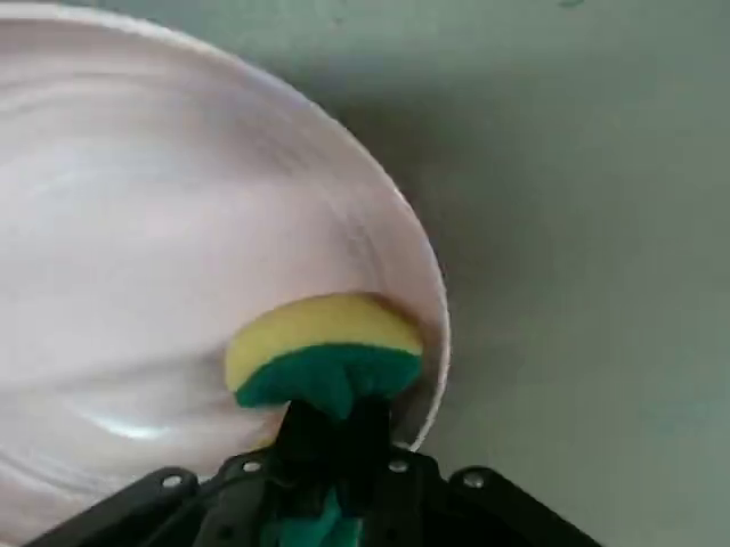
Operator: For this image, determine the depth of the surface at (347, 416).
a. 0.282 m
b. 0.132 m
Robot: b. 0.132 m
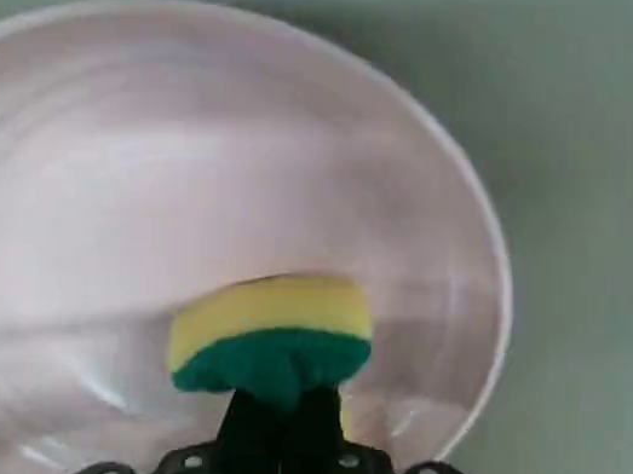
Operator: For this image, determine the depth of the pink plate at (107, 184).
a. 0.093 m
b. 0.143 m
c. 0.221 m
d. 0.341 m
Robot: b. 0.143 m
